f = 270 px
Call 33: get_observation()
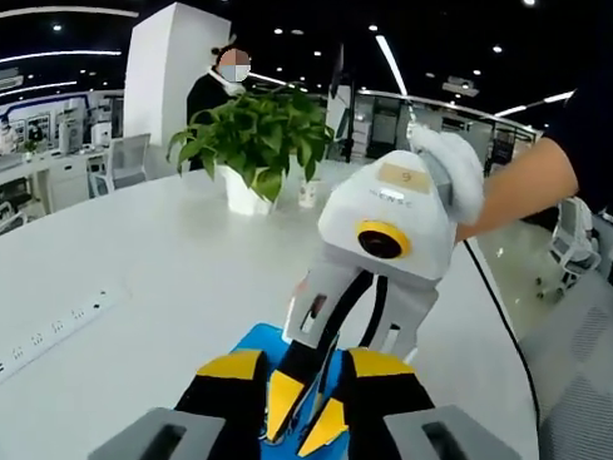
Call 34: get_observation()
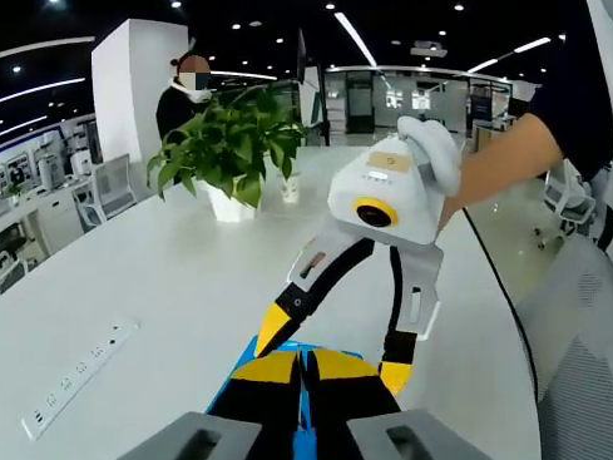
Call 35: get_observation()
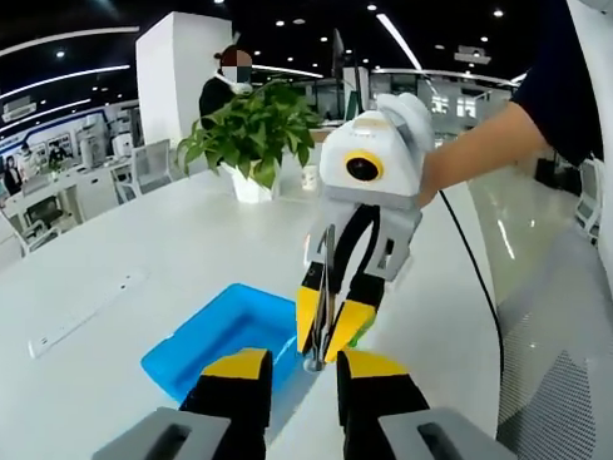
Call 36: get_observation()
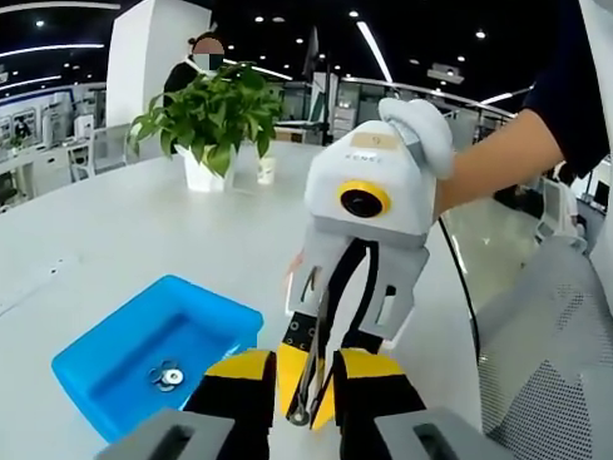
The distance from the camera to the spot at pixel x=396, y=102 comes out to 13.7 cm.
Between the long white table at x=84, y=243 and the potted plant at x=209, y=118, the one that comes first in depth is the long white table.
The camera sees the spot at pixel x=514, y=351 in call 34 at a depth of 24.6 cm.
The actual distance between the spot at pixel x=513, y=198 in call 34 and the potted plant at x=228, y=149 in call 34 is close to 397.7 cm.
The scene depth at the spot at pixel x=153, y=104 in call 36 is 55.4 cm.
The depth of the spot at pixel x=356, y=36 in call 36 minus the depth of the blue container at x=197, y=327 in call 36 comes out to 338.3 cm.
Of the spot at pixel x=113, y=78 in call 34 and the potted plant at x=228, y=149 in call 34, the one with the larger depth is the spot at pixel x=113, y=78 in call 34.
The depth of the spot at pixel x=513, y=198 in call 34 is 294.7 cm.
